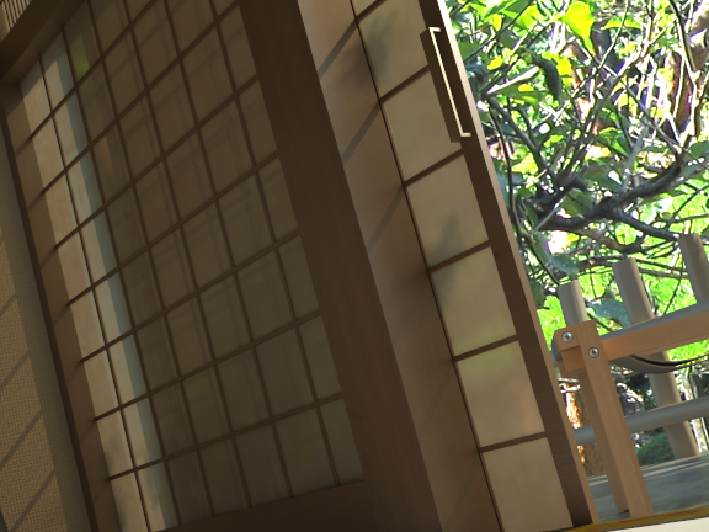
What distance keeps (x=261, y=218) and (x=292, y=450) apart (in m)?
0.73

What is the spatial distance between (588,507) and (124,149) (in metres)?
2.23

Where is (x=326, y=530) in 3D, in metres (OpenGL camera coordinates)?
(-0.08, -0.78, -3.19)

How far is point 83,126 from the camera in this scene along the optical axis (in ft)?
14.0

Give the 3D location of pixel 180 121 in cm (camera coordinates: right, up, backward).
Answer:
(-59, 49, -371)

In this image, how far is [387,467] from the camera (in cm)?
288

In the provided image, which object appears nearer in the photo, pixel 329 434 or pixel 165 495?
pixel 329 434

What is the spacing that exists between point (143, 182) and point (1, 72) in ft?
3.73

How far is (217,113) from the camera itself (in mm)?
3524

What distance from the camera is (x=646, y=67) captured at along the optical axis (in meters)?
8.58

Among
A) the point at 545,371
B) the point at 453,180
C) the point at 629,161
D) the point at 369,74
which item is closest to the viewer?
the point at 545,371

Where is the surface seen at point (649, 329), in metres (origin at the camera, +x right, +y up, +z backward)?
(0.84, -0.18, -3.15)

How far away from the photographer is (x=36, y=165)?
4644 mm

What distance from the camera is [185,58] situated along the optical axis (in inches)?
143

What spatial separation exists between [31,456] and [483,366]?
88.6 inches

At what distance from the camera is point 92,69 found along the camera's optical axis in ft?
13.6

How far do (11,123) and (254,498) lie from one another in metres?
2.07

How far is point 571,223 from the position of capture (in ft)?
28.7

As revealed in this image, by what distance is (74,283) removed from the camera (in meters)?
4.48

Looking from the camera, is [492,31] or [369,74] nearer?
[369,74]

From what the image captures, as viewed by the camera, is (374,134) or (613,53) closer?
(374,134)

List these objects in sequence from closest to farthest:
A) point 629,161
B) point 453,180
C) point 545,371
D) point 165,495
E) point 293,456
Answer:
point 545,371 < point 453,180 < point 293,456 < point 165,495 < point 629,161

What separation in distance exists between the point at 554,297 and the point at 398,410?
6.11 m
